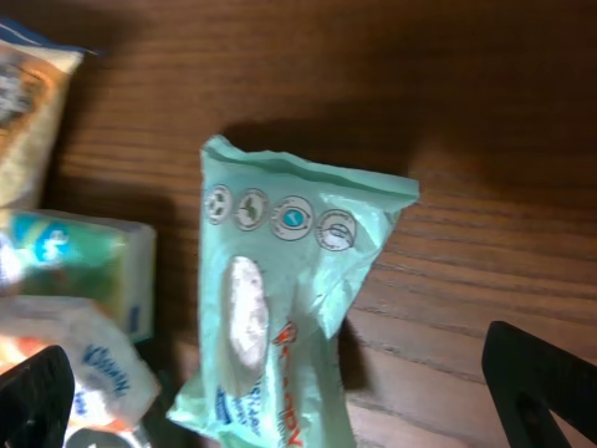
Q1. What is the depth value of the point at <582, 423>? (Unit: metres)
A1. It's roughly 0.07 m from the lens.

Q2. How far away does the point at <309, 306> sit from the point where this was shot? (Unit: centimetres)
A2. That's 14 cm.

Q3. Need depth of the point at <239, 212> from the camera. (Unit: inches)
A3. It's roughly 5 in from the lens.

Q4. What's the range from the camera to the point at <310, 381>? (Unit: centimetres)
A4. It's 14 cm away.

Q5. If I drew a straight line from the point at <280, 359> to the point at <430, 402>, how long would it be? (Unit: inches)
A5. Best guess: 3 in.

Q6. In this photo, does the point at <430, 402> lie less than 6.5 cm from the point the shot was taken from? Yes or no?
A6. No.

